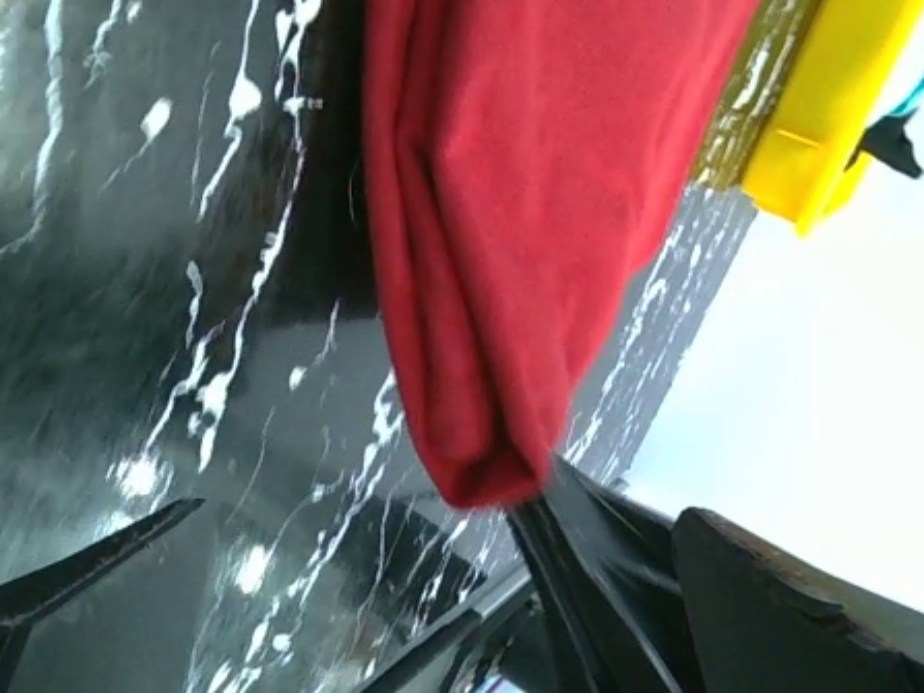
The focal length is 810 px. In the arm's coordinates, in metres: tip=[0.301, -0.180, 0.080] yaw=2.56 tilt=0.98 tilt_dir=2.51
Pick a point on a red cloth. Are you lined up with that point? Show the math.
Red cloth: at (548, 54)
Spot straight below the gripper: (168, 356)
Offset right in the picture ≈ 0.106 m
Offset up in the picture ≈ 0.031 m
Picture right, in the arm's axes = (cos(yaw), sin(yaw)) = (cos(2.56), sin(2.56)) = (-0.836, 0.549)
Picture up, in the arm's axes = (-sin(yaw), cos(yaw)) = (-0.549, -0.836)
Move = offset right * picture right + offset up * picture up = 0.106 * (-0.836, 0.549) + 0.031 * (-0.549, -0.836) = (-0.106, 0.032) m
New position = tip + move = (0.301, -0.180) + (-0.106, 0.032) = (0.195, -0.148) m
Distance to move = sqrt((-0.106)^2 + 0.032^2) = 0.111 m
Lined up (within 0.02 m)? 0.111 >= 0.02, so no
